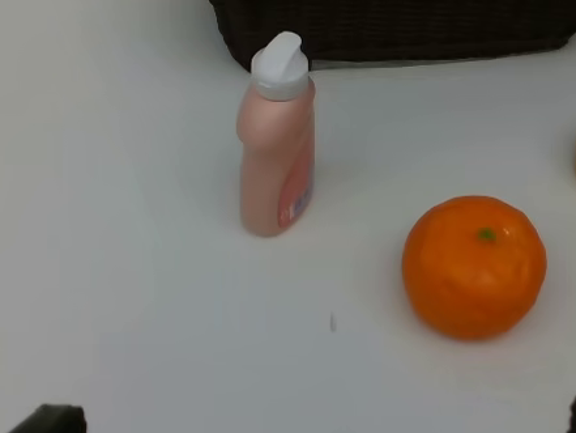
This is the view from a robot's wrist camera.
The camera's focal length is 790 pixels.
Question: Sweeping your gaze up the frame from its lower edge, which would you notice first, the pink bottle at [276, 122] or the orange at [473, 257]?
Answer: the orange

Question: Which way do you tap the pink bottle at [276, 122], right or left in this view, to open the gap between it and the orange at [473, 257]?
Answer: left

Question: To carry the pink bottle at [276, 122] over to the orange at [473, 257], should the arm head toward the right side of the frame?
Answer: yes

